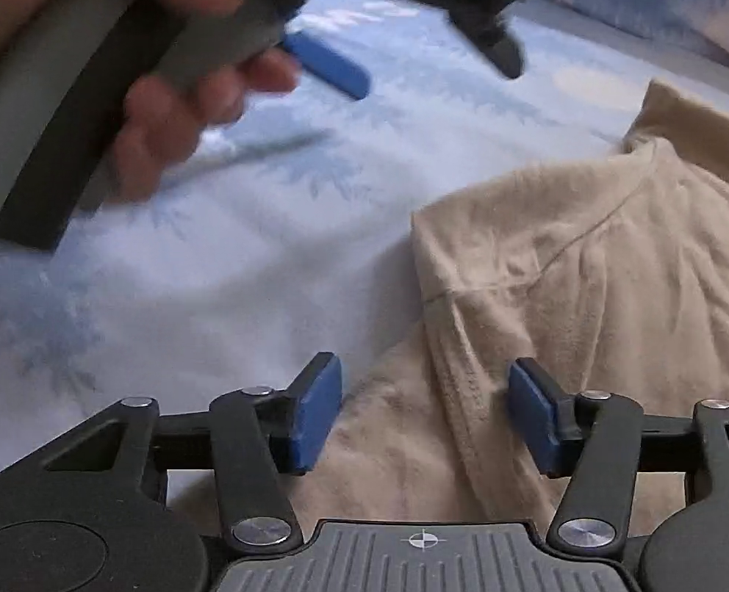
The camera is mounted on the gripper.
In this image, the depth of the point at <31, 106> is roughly 0.117 metres.
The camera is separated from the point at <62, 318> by 0.200 metres.
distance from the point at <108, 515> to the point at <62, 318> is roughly 0.167 metres
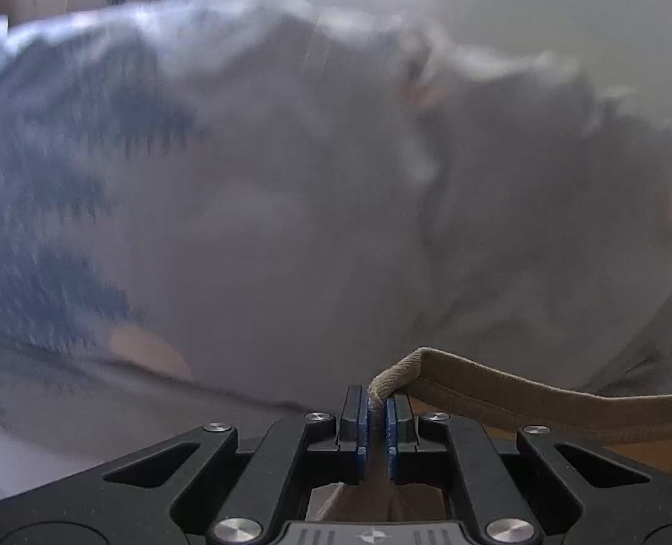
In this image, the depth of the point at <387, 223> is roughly 0.290 metres.
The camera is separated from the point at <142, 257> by 0.279 metres.
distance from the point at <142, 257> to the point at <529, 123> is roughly 0.285 metres
